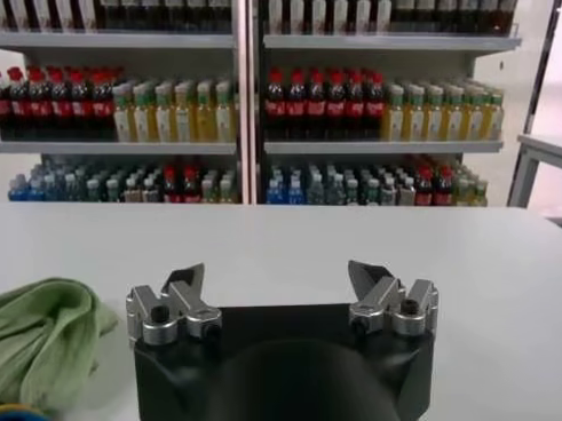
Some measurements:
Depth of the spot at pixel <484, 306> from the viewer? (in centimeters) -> Approximately 37.0 cm.
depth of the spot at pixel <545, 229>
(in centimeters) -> Estimated at 53.5 cm.
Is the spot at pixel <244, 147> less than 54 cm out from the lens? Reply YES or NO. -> NO.
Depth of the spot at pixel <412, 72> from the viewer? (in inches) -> Approximately 63.2 in.
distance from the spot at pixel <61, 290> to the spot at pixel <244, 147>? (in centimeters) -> Roughly 102.1 cm in a straight line.
